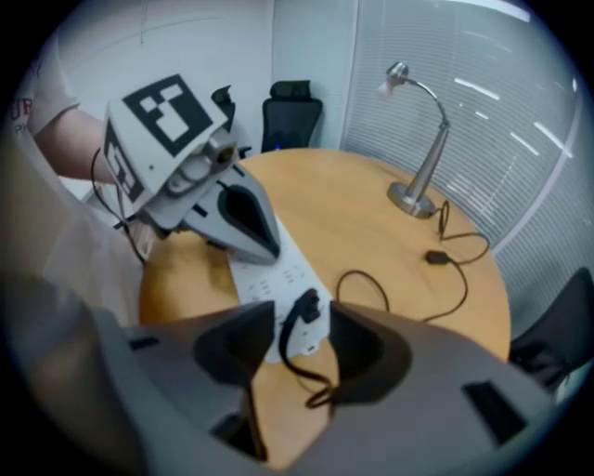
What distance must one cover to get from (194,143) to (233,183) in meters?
0.058

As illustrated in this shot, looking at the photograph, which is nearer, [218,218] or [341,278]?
[218,218]

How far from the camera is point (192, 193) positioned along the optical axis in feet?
0.316

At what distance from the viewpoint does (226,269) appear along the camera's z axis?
19.0 cm

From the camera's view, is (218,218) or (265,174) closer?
(218,218)

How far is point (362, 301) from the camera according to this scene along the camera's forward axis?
17.0cm

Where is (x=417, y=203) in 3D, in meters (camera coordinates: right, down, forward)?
(0.320, -0.085, 0.313)

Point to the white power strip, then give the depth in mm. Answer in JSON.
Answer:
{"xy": [270, 280], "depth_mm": 156}

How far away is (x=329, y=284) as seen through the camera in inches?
7.28

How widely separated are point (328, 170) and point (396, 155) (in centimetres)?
48.9

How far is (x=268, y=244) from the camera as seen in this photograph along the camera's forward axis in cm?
15.5

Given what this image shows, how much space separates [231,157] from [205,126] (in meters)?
0.036

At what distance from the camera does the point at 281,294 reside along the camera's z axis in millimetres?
146

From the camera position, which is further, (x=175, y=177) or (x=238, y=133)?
(x=238, y=133)

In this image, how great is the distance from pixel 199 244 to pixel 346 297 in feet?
0.829

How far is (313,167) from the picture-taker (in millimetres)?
458

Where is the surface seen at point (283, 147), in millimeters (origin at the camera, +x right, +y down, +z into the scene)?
(-141, -727, 1054)

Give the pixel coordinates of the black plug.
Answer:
(306, 306)

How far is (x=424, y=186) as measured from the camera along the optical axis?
0.294 m
